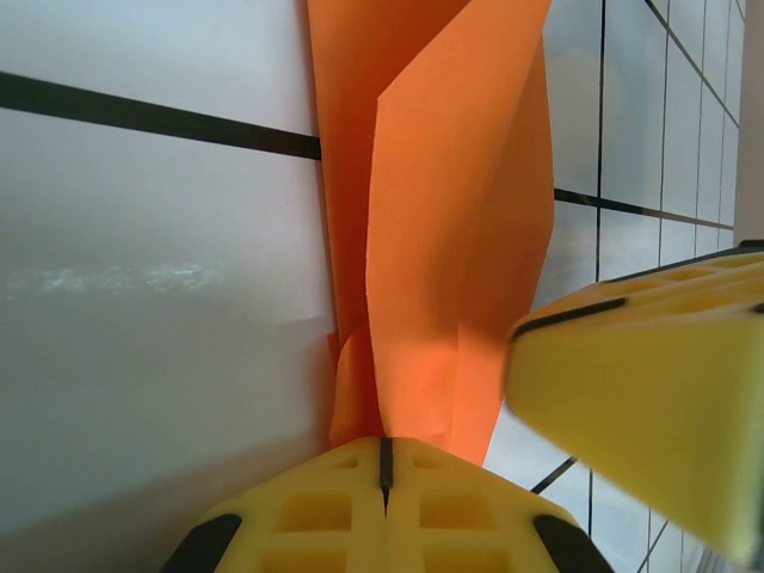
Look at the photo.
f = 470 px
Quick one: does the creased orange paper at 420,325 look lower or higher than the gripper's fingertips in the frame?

Higher.

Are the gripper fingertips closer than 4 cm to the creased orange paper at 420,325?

Yep.

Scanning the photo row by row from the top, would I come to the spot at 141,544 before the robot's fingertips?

Nope.

